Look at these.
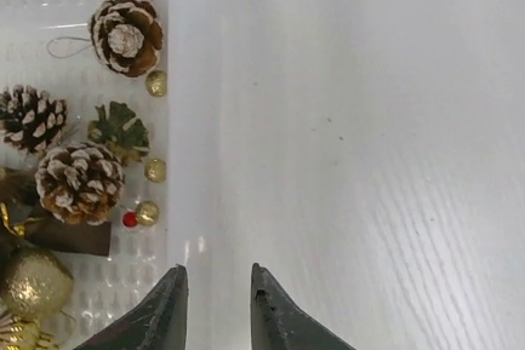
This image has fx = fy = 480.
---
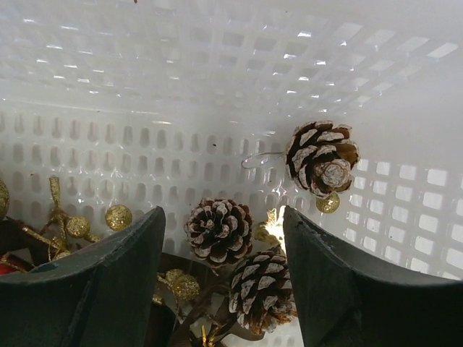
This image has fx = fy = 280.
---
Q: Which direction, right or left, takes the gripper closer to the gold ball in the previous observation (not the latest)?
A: left
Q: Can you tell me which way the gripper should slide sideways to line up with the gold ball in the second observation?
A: right
